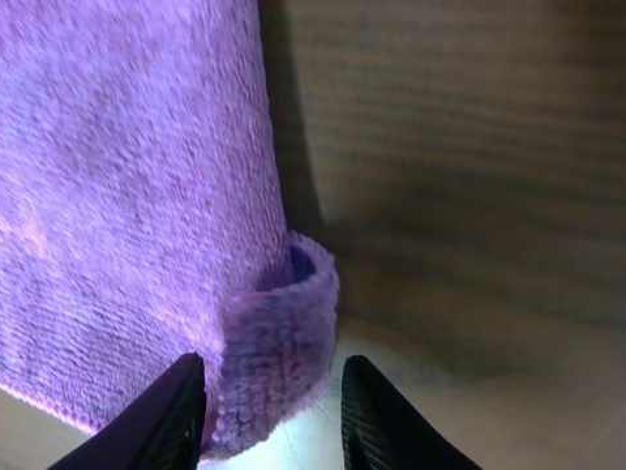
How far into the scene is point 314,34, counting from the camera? 0.104 m
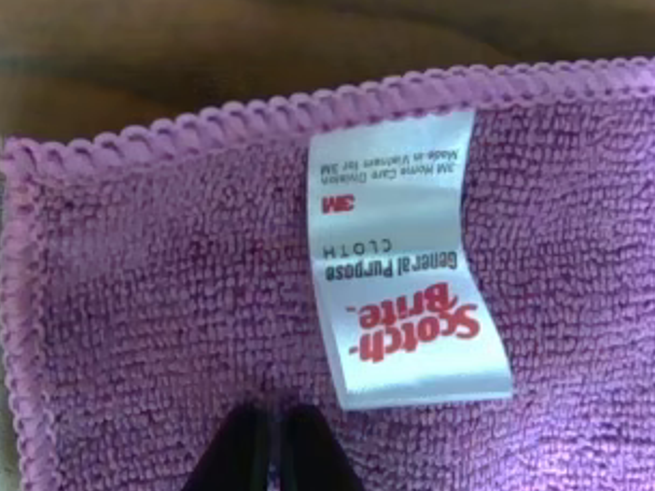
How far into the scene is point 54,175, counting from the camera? 0.083 m
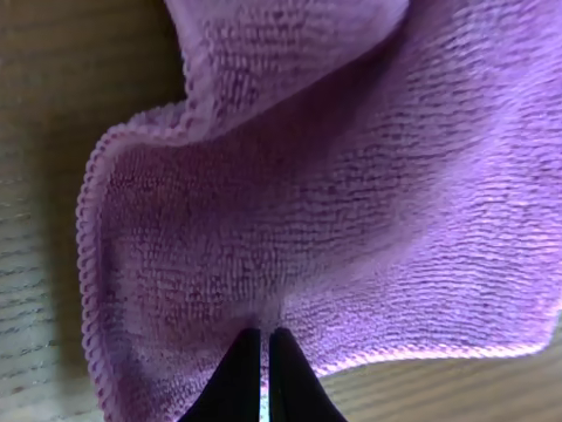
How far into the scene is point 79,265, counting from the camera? 0.078 m
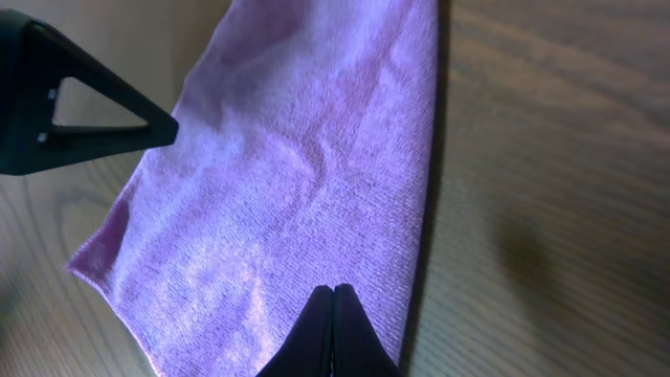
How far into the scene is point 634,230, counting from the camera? 0.135 m
